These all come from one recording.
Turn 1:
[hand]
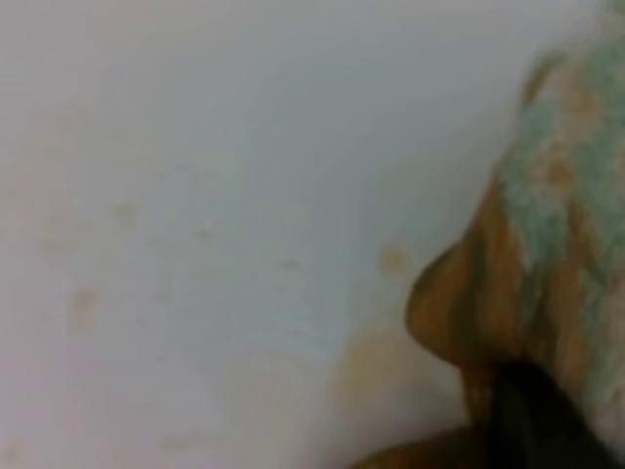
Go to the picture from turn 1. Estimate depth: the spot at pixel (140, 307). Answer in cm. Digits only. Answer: 15
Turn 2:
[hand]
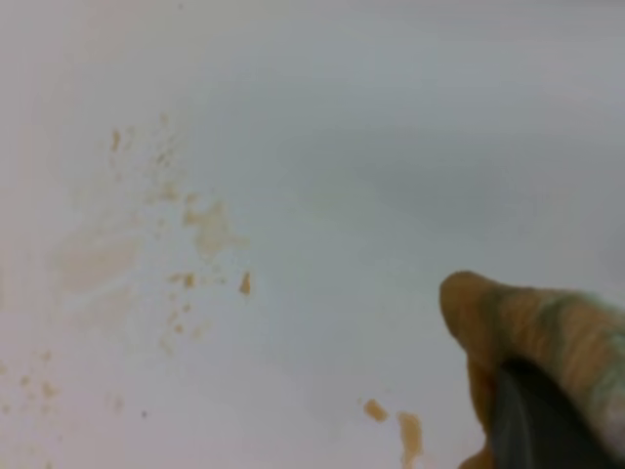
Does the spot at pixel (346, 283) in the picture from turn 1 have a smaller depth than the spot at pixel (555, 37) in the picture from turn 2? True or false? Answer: True.
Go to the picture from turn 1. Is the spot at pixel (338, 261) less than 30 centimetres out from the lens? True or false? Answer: True.
